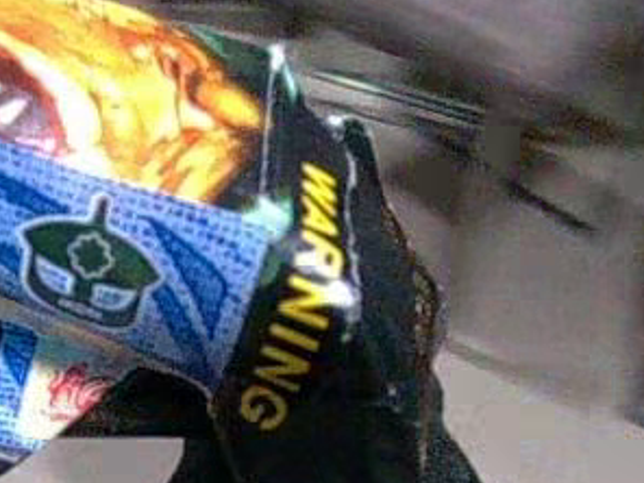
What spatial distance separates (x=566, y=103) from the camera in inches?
38.95

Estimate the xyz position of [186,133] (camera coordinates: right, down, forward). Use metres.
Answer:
(-0.009, -0.007, 0.061)

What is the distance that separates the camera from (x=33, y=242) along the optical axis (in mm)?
59

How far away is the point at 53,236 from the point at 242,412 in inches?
0.70

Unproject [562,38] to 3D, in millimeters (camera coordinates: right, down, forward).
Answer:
(250, -211, 986)

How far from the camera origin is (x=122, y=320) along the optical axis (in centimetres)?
6.1

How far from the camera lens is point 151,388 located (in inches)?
3.08

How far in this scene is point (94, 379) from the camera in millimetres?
76

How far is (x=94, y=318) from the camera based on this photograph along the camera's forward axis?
6.2 cm

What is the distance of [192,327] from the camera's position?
0.196ft

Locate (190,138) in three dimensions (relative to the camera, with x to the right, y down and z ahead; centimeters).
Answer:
(-0.9, -0.7, 6.0)

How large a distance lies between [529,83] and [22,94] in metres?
0.933

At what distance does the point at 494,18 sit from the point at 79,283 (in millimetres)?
990

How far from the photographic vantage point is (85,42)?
0.203ft

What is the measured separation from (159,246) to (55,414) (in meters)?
0.026

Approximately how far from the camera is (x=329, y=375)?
2.35 inches
